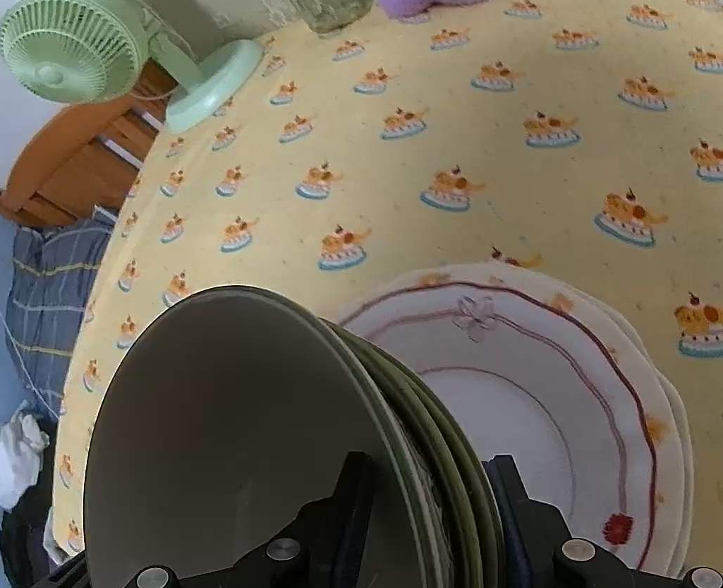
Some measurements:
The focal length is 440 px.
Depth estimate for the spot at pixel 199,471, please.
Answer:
0.136 metres
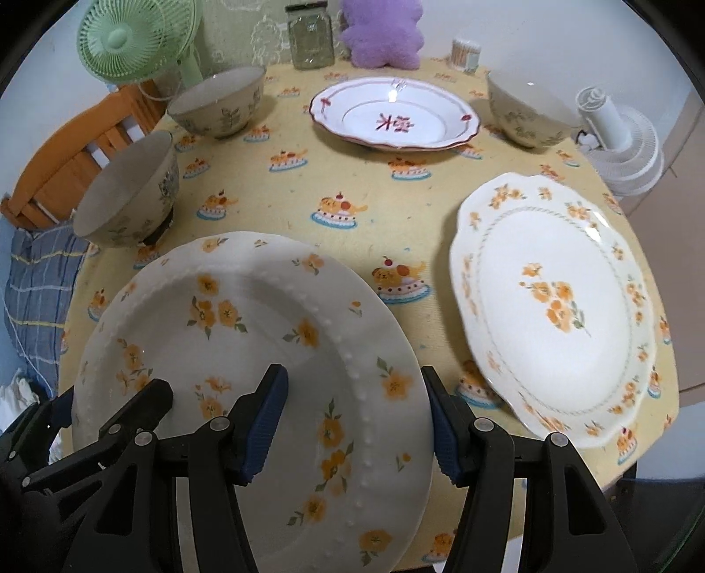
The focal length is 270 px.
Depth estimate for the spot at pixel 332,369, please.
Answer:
0.109 metres
